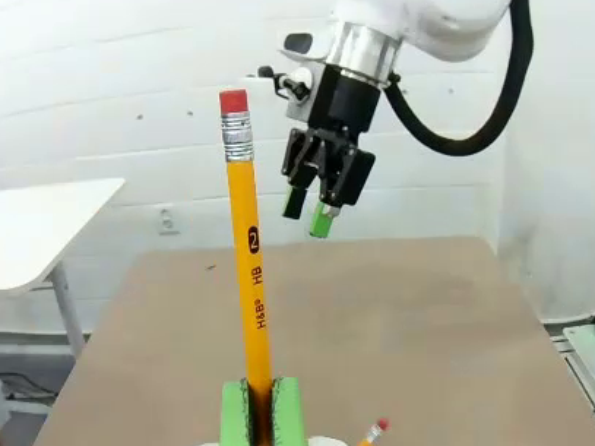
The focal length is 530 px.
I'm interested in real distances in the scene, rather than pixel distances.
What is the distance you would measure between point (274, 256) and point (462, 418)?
0.426m

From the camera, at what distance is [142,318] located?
2.217 ft

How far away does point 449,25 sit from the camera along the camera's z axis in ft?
1.504

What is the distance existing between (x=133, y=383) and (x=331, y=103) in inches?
14.76

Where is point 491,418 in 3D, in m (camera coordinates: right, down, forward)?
(0.201, 0.192, 0.486)

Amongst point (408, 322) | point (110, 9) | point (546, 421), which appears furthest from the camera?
point (110, 9)

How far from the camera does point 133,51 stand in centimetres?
154.3

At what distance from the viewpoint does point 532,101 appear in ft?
5.251

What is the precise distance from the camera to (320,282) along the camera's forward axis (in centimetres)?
74.9

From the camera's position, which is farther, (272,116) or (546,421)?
(272,116)

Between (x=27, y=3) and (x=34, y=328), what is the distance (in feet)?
4.298

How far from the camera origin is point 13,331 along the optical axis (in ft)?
6.599

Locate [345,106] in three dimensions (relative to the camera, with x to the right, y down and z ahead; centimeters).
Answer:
(5.1, -12.3, 54.2)

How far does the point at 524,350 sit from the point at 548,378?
5.5 centimetres

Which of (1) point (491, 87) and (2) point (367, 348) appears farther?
(1) point (491, 87)

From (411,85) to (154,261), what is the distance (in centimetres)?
111.2

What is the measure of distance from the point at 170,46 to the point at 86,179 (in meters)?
0.538

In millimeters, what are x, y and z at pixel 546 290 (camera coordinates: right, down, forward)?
(946, 231, 1844)

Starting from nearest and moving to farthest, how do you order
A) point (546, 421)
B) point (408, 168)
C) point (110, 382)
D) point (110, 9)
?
point (546, 421) < point (110, 382) < point (110, 9) < point (408, 168)

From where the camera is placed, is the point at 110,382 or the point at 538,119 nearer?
the point at 110,382

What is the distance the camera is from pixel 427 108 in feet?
5.431

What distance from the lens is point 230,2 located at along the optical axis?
58.67 inches

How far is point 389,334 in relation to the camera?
2.060 ft
